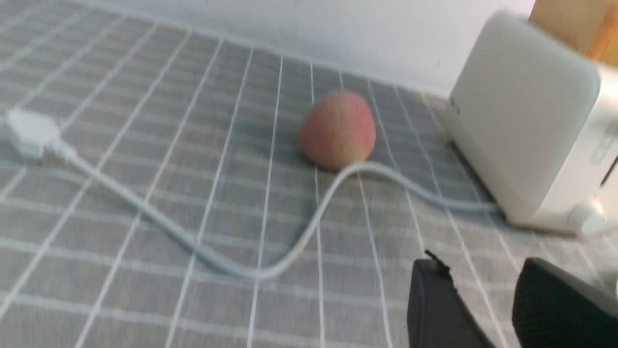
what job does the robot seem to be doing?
maybe handling something on a counter, but it's not clear
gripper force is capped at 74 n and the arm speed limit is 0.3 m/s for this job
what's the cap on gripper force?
the gripper force is capped at 74 n.
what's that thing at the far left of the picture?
it looks like a white plug on the end of a cord.
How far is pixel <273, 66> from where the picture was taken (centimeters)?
67.9 centimeters.
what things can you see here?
a plug, a cord, a reddish round object, a white appliance, a tiled counter and black gripper fingers
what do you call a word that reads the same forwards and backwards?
it's called a palindrome.
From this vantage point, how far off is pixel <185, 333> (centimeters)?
27.0 centimeters.
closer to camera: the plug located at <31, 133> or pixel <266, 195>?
The plug located at <31, 133>.
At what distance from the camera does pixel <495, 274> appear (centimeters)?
39.4 centimeters.
